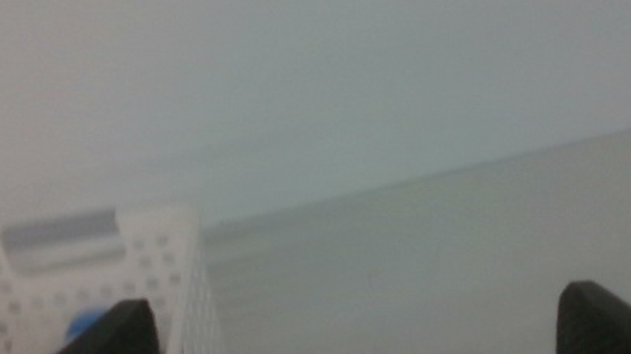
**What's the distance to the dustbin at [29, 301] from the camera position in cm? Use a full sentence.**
The distance from the camera to the dustbin at [29, 301] comes out to 48.6 cm.

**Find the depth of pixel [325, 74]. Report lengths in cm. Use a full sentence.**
In this image, the depth of pixel [325, 74] is roughly 62.8 cm.

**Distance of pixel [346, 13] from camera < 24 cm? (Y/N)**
N

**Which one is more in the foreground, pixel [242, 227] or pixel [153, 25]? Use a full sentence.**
Between pixel [242, 227] and pixel [153, 25], the one closer to the camera is pixel [153, 25].

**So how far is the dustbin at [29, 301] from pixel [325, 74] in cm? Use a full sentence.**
distance from the dustbin at [29, 301] to pixel [325, 74] is roughly 30.1 cm

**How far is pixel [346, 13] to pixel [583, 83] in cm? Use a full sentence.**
The Euclidean distance from pixel [346, 13] to pixel [583, 83] measures 24.1 cm.

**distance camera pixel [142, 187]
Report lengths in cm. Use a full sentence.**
From the lens, pixel [142, 187] is about 66.9 cm away.

